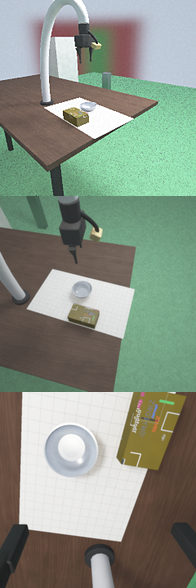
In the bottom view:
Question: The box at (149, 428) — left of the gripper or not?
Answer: no

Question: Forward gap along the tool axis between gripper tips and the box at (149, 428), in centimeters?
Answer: 25.3 centimeters

